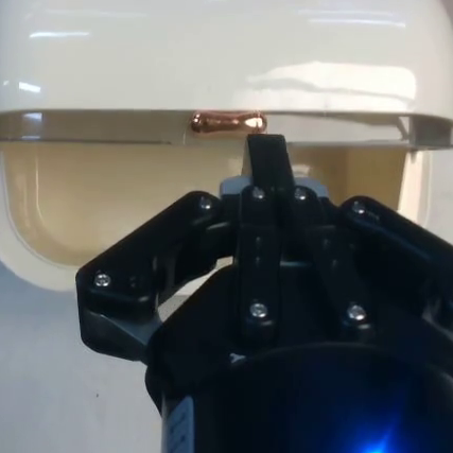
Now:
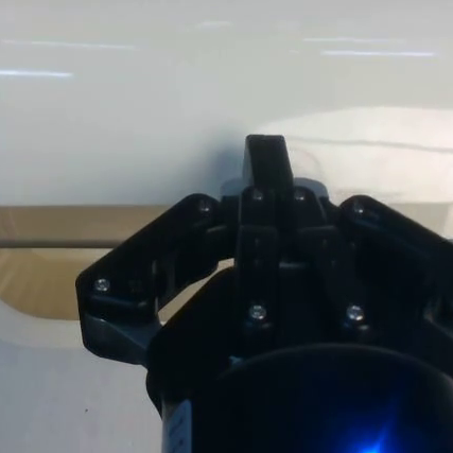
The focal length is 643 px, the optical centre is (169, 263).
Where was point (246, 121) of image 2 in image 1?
[231, 53]
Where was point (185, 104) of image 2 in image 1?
[185, 40]
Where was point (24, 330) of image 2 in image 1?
[49, 276]
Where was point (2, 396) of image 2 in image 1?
[20, 382]
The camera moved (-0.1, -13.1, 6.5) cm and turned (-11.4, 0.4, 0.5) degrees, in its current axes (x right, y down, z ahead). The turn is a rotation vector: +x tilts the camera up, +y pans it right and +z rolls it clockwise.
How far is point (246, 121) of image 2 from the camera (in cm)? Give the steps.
Match in image 1: (231, 53)
Lens distortion: small
With the camera's turn undone = (231, 53) rotated by (11.4, -0.4, -0.5) degrees = (229, -101)
Shift in y = -101 − 121 = -222 px
Pixels from centre = -101 − 263 = -364 px
Depth = (focal length × move down − pixels from centre × move ahead) / shift = (643 × (-13.1) − (-364) × 6.5) / (-222) = (-8423.3 − (-2366)) / (-222) = -6057.3 / (-222) = 27.3 cm
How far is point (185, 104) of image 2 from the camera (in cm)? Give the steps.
Match in image 1: (185, 40)
Lens distortion: small
With the camera's turn undone = (185, 40) rotated by (11.4, -0.4, -0.5) degrees = (179, -116)
Shift in y = -116 − 104 = -220 px
Pixels from centre = -116 − 263 = -379 px
Depth = (focal length × move down − pixels from centre × move ahead) / shift = (643 × (-13.1) − (-379) × 6.5) / (-220) = (-8423.3 − (-2463.5)) / (-220) = -5959.8 / (-220) = 27.1 cm
